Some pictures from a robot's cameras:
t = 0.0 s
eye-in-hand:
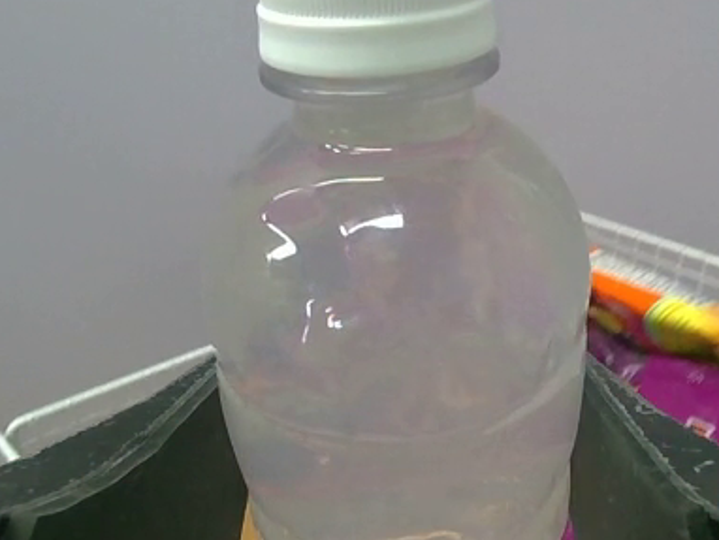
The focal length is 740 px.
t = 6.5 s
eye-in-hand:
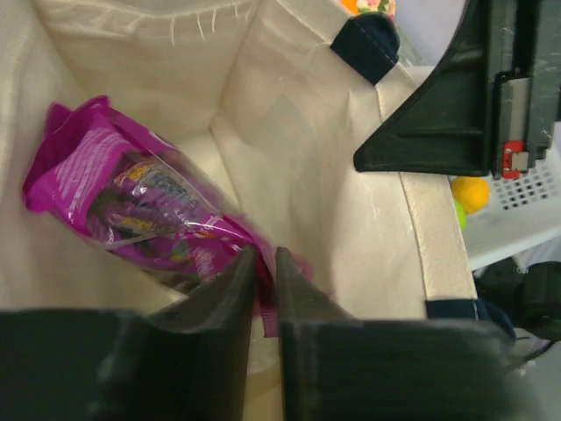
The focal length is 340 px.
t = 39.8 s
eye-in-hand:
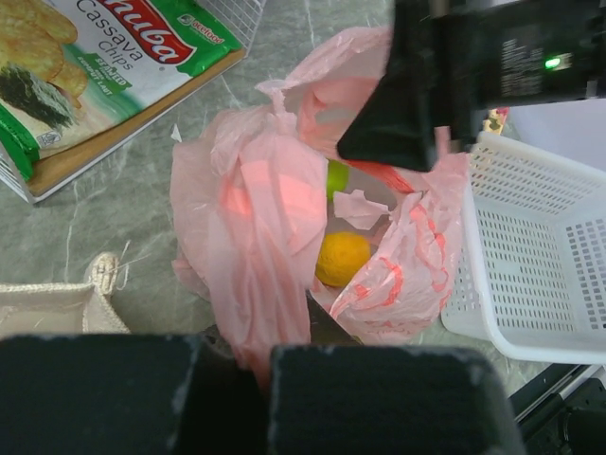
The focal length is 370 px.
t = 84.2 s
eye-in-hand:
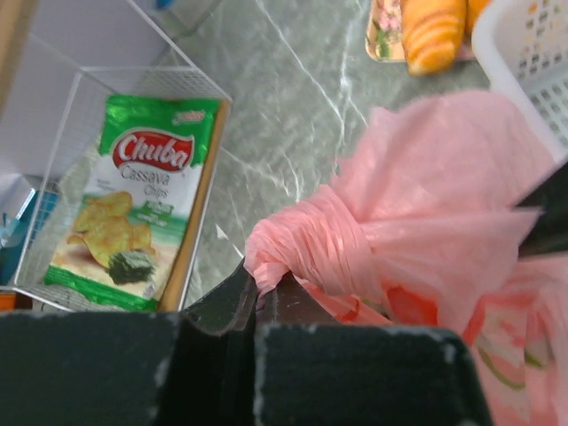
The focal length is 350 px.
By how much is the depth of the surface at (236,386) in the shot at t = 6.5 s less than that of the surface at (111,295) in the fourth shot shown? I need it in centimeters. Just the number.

30.8

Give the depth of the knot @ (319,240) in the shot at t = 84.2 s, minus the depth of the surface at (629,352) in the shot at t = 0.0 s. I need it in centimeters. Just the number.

-19.1

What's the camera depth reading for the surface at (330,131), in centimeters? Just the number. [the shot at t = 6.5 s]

25.7

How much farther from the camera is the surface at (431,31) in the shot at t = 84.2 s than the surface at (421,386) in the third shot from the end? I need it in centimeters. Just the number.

29.3

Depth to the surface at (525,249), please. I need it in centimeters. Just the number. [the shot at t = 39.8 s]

56.1

